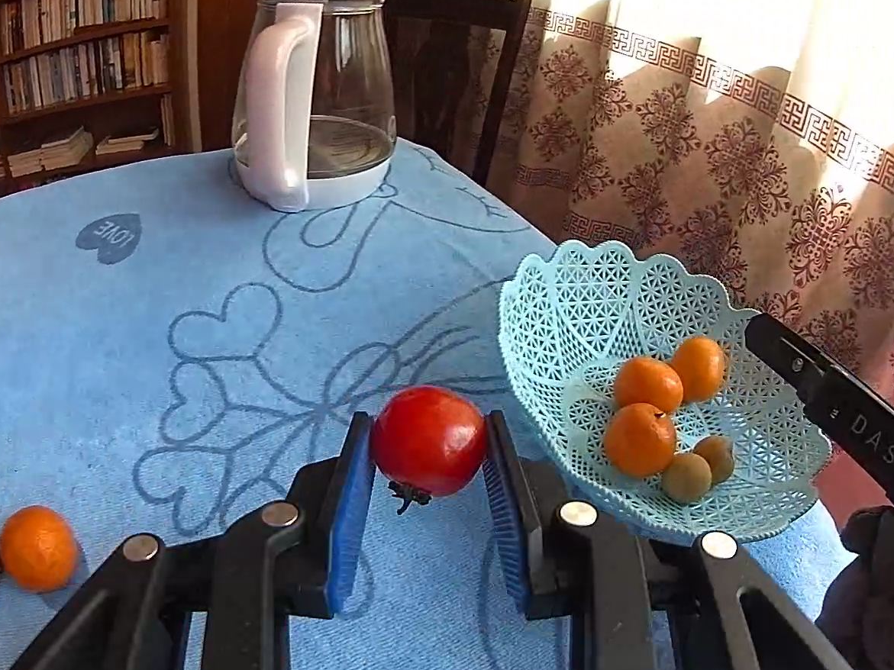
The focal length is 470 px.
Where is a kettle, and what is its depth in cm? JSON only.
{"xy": [315, 88], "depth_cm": 33.9}
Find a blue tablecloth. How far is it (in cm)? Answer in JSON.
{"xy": [128, 352], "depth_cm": 23.9}
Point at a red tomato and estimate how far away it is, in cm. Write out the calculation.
Position in the image: (430, 439)
Edge pixels: (376, 467), (481, 415)
Apparent span = sqrt((481 - 376)^2 + (467 - 415)^2) = 117 px
Physical span ≈ 2.8 cm
Distance = focal length * physical span / apparent span = 470 * 2.8 / 117 = 11.2 cm
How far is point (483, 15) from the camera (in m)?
1.003
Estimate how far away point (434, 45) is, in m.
1.116
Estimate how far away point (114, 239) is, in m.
0.321
